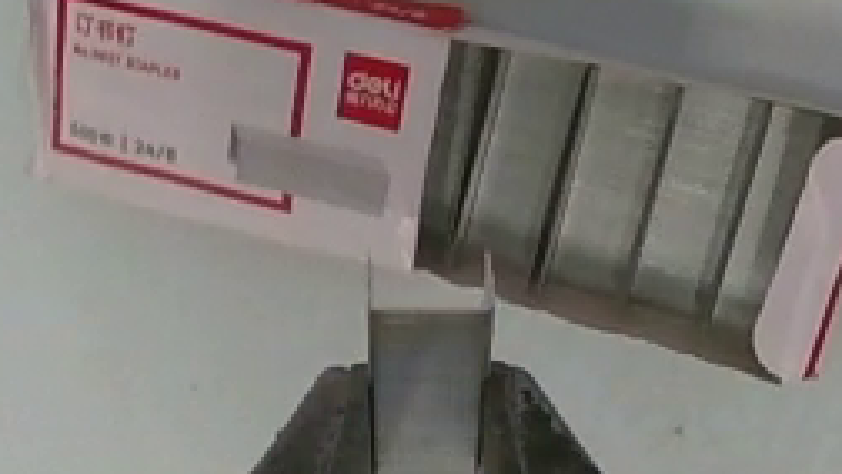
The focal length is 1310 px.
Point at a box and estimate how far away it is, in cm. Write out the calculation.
Position in the image: (352, 125)
Edge pixels: (403, 268), (470, 19)
Size in pixels = √((470 − 403)² + (268 − 19)²) = 258 px
Real size ≈ 3.8 cm
Distance = focal length × real size / size in pixels = 1310 × 3.8 / 258 = 19.3 cm
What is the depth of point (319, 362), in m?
0.222
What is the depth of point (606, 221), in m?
0.197
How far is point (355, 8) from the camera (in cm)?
18.9
